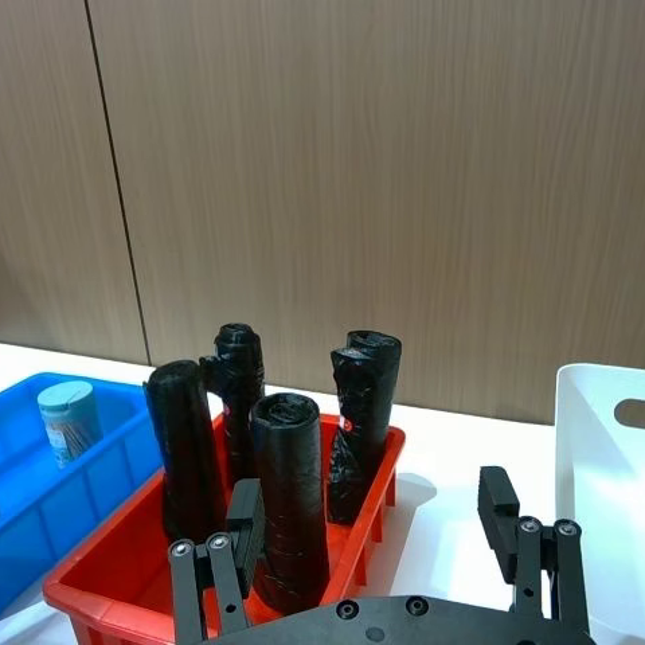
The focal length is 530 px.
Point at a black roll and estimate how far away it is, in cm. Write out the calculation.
Position in the image: (192, 500)
Edges: (161, 455), (213, 448)
Apparent size = √((213 - 161)² + (455 - 448)²) = 52 px
True size ≈ 3.7 cm
Depth = focal length × true size / apparent size = 530 × 3.7 / 52 = 37.7 cm
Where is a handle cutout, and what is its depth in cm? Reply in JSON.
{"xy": [634, 413], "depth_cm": 57.4}
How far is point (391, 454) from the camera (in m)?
0.444
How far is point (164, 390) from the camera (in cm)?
36.5
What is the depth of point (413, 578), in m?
0.411
